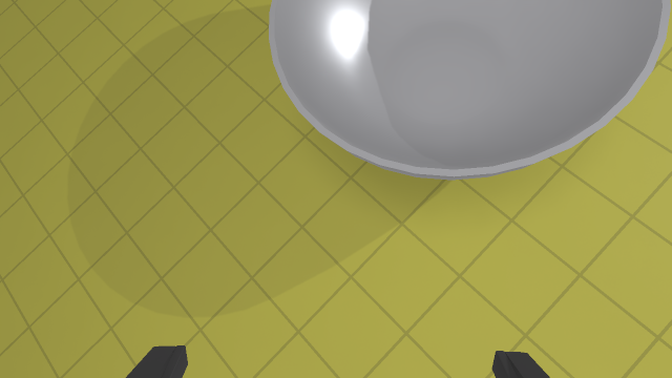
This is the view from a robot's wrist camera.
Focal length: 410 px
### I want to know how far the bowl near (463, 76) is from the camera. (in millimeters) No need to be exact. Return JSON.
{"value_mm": 245}

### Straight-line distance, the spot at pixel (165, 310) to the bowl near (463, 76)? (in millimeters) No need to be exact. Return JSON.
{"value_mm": 225}

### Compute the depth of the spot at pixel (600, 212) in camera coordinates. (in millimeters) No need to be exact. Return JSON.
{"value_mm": 212}

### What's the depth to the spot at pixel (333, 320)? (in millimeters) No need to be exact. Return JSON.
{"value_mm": 222}

